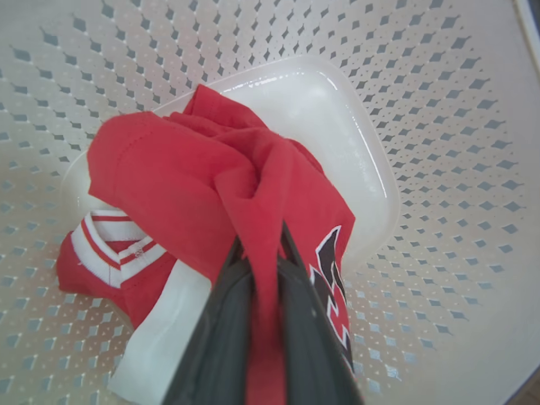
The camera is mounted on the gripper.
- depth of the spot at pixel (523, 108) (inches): 5
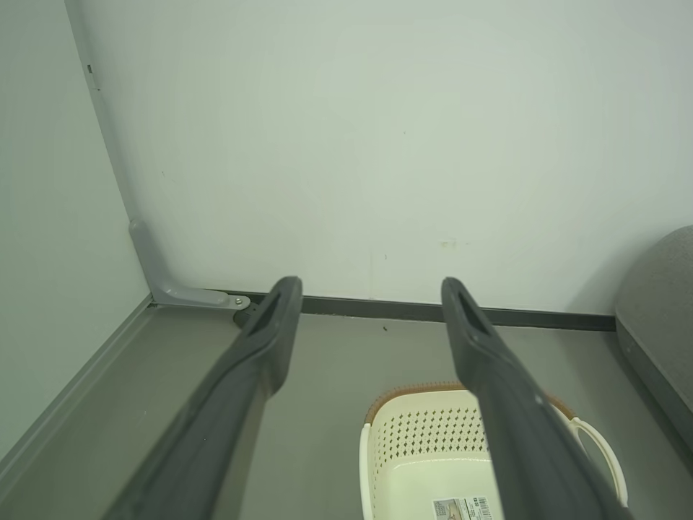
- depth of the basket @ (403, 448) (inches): 20
